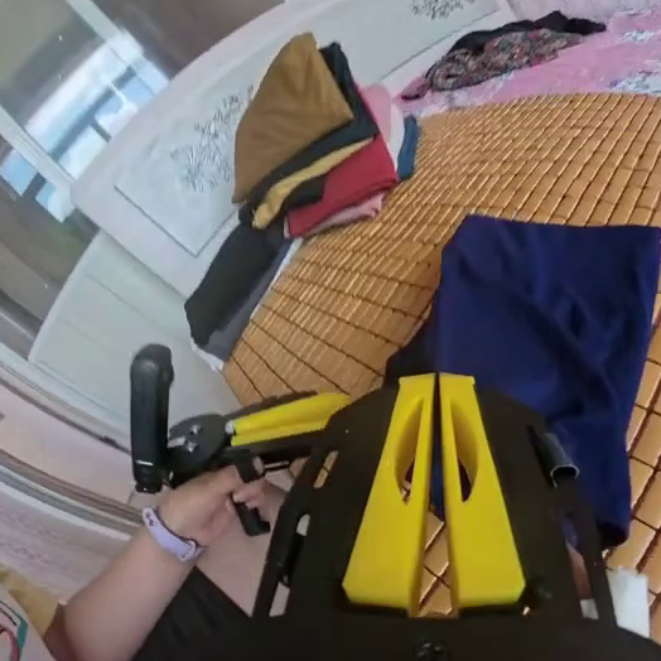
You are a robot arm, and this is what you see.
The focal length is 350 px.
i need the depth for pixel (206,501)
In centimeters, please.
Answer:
Around 25 centimeters.
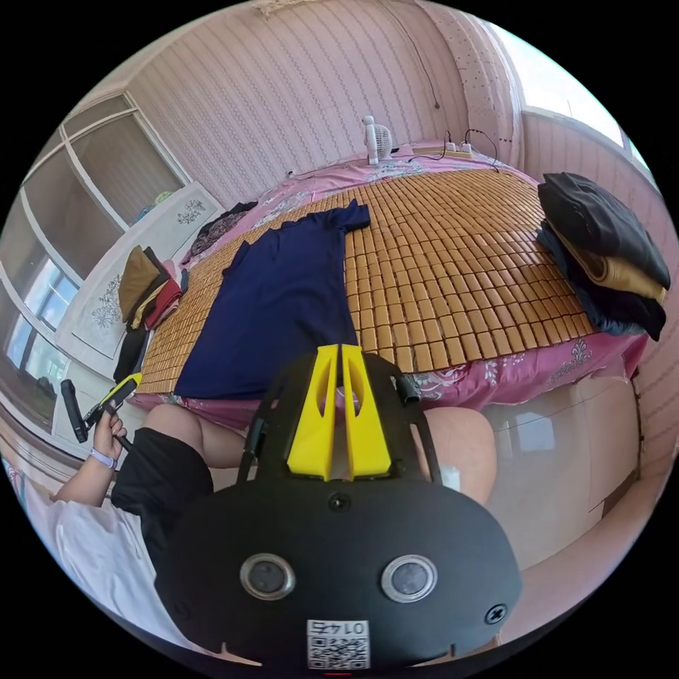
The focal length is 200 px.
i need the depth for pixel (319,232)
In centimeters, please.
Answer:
Around 61 centimeters.
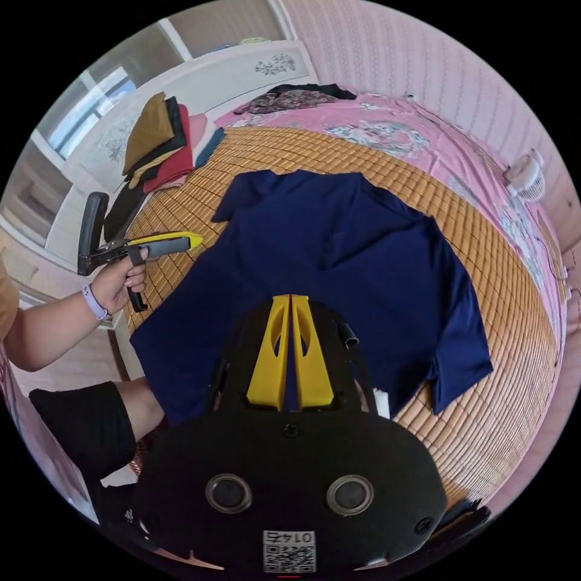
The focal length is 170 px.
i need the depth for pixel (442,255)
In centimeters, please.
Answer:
Around 25 centimeters.
